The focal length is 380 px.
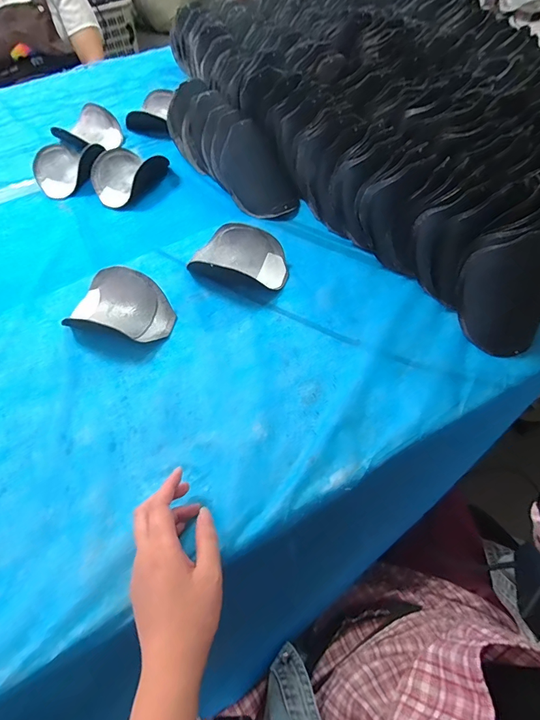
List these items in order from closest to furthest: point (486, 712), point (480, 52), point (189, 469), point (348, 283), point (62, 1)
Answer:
point (486, 712) → point (189, 469) → point (348, 283) → point (480, 52) → point (62, 1)

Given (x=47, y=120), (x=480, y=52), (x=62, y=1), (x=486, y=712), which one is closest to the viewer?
(x=486, y=712)

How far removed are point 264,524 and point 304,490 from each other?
5.1 centimetres

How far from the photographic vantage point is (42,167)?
2.206ft

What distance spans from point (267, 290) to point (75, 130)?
22.61 inches

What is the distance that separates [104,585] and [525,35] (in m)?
0.963

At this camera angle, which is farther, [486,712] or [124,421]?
[124,421]

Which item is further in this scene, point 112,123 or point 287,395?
point 112,123

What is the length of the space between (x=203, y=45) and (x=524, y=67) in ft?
1.801

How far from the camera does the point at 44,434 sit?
42.8 cm

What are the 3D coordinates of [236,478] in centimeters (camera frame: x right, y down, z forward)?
(-3.4, 11.9, 38.5)

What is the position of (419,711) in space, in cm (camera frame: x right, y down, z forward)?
(9.1, 21.5, 23.4)

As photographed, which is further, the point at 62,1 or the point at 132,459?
the point at 62,1

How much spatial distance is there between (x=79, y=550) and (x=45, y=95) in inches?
40.02

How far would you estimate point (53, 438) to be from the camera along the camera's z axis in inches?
16.66

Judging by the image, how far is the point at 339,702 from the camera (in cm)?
33.4

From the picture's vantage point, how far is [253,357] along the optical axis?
46.8 centimetres

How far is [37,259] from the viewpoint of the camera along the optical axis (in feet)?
1.902

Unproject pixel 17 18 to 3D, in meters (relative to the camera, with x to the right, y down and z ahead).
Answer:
(-0.692, -0.934, 1.046)

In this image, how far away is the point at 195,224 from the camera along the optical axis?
607mm

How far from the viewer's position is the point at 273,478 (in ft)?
1.269

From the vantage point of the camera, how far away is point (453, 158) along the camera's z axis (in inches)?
17.83
